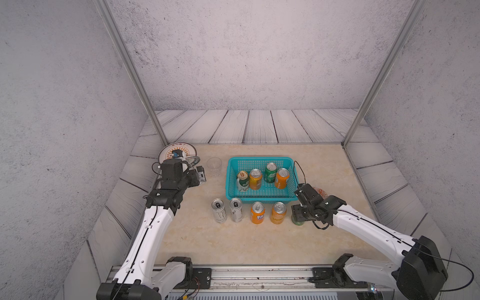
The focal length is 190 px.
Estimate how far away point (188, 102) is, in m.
1.041
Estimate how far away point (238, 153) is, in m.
1.191
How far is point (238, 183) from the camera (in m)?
0.937
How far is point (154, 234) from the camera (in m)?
0.454
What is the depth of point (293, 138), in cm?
124.2
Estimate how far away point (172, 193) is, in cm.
53.3
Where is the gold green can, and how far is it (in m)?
(242, 187), 0.962 m
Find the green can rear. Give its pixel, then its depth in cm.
(270, 171), 96.4 cm
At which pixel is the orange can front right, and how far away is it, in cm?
(278, 211), 82.2 cm
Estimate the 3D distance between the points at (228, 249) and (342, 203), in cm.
51.6
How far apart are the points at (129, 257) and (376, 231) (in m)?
0.589
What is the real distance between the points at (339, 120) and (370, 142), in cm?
20.9
